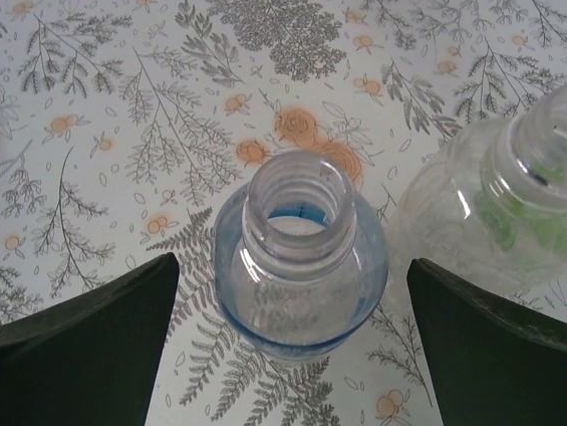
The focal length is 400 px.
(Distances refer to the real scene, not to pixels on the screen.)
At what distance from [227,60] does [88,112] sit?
0.114 metres

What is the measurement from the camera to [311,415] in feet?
0.705

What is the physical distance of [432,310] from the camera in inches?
4.77

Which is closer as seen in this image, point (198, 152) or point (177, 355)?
point (177, 355)

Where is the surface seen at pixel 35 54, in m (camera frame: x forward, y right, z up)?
(0.331, -0.204, 0.131)

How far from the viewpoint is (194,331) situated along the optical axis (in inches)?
9.30

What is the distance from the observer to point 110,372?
0.098 metres

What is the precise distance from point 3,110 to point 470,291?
351 mm

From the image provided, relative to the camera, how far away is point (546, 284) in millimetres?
235

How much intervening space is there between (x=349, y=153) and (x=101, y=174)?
0.577 feet

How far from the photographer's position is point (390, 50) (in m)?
0.314

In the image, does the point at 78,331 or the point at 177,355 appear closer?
the point at 78,331

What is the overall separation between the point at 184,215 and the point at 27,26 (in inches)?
9.27

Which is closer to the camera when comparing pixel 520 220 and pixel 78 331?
pixel 78 331

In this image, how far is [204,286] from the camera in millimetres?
246

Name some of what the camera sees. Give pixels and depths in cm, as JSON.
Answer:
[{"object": "colourless bottle", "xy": [521, 202], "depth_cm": 11.9}]

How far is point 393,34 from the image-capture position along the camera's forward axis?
32.0cm

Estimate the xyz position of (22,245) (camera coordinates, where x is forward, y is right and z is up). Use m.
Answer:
(0.264, -0.172, -0.022)
